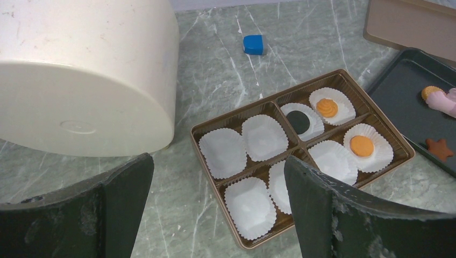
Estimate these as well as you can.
Operator: Suppose the photo fades out column by column, beginning on the left. Is the orange round cookie at (361, 145) gone before the middle of the picture?
Robot: no
Operator: If the orange round cookie at (361, 145) gets towed away from the middle of the image, which side goes first, right or left?
Robot: right
